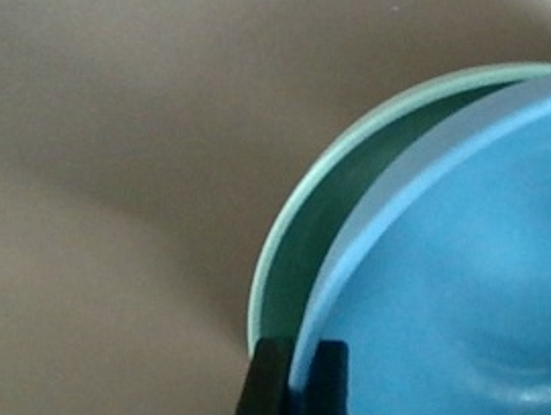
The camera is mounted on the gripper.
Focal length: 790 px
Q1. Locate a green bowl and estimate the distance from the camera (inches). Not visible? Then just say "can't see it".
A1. (340, 186), 7.4in

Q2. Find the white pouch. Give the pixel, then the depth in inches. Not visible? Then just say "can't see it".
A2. can't see it

